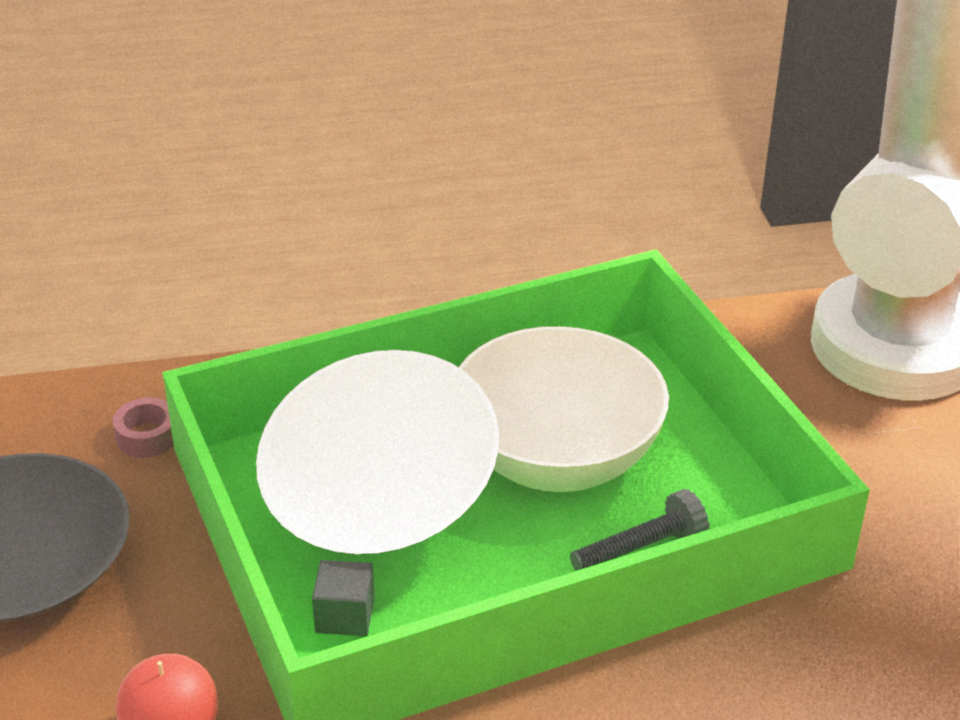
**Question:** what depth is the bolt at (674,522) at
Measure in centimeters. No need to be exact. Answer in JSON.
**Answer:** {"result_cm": 109}

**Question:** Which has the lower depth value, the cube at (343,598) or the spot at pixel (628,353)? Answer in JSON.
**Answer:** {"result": "cube at (343,598)"}

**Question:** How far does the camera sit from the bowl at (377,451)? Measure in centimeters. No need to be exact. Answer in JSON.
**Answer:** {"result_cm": 112}

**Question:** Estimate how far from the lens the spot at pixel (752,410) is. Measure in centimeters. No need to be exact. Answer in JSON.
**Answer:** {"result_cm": 116}

